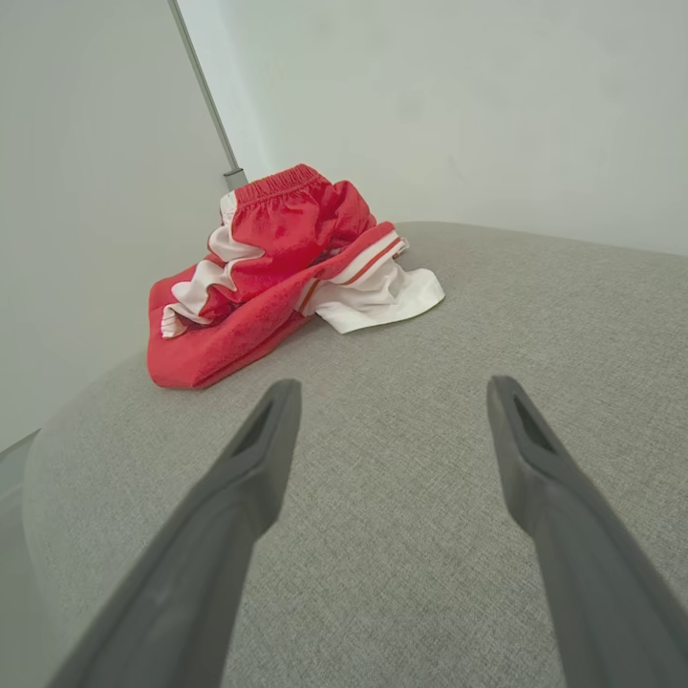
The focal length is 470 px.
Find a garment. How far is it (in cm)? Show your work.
Pixel: (301, 249)
Edges: (246, 185), (295, 329)
Span in the image = √((295 − 246)² + (329 − 185)²) = 152 px
True span ≈ 11.8 cm
Depth = focal length × true span ÷ span in the image = 470 × 11.8 ÷ 152 = 36.5 cm
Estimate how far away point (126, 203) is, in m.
0.905
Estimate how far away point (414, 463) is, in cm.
23.9
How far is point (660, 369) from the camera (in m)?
0.248
